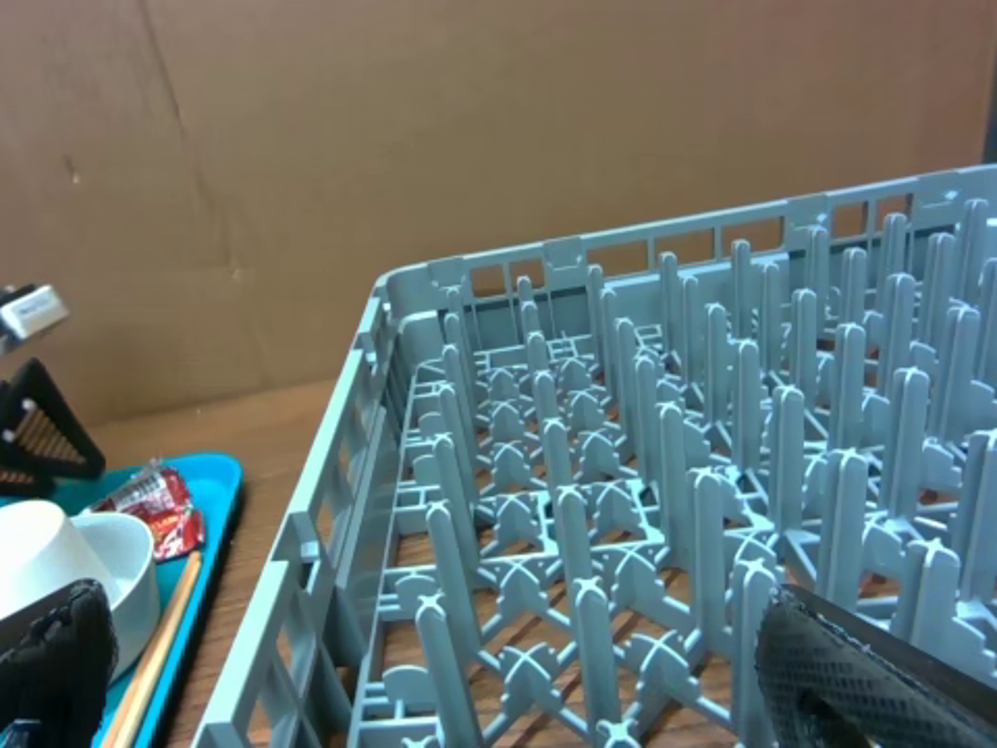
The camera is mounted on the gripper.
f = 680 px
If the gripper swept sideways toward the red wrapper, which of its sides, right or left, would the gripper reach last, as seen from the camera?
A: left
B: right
A
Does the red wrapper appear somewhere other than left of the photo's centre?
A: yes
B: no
B
